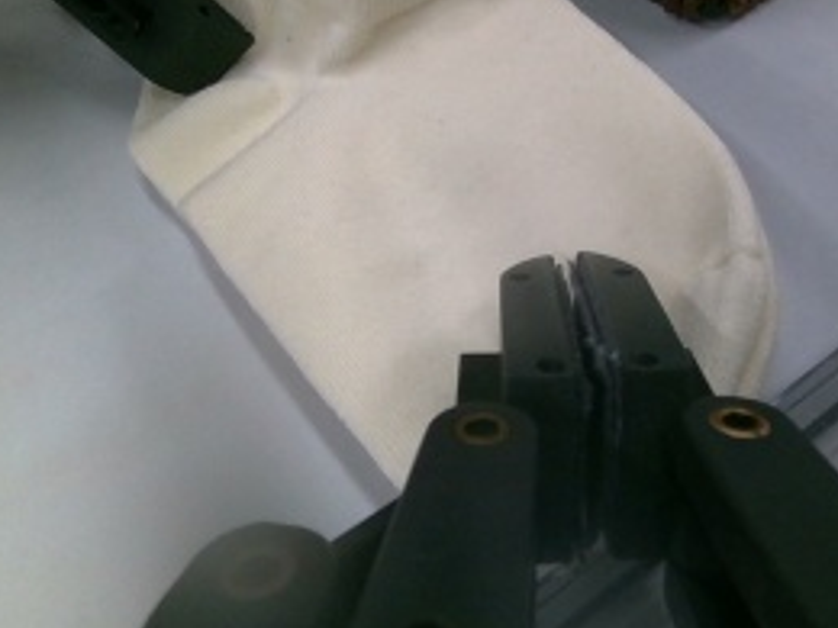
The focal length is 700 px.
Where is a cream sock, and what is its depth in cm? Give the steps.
Position in the image: (468, 162)
Opposite edges: (266, 327), (621, 49)
Size in pixels = √((621 − 266)² + (327 − 49)²) = 451 px
Real size ≈ 7.9 cm
Depth = focal length × real size ÷ size in pixels = 700 × 7.9 ÷ 451 = 12.3 cm
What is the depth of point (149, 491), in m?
0.12
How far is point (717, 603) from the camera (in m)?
0.06
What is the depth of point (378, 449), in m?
0.10
